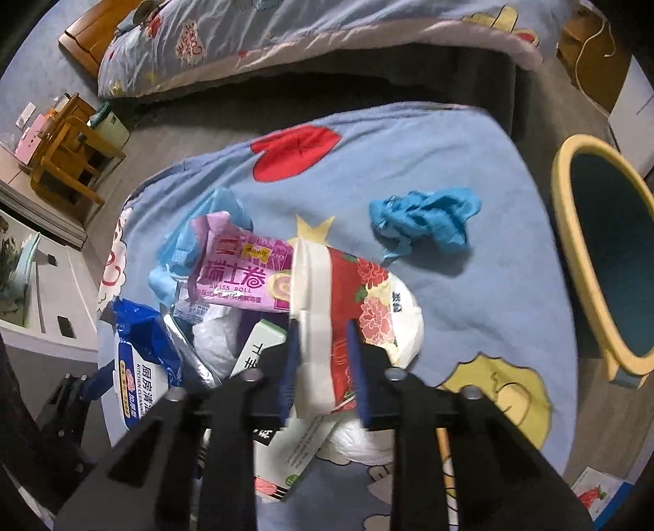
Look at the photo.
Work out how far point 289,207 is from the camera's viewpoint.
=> 8.3 inches
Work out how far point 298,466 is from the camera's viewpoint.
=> 5.0 inches
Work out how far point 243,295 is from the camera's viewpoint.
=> 5.7 inches
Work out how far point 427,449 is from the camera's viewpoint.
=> 1.8 inches
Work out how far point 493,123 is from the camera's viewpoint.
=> 7.4 inches
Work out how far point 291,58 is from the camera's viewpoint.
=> 13.7 inches
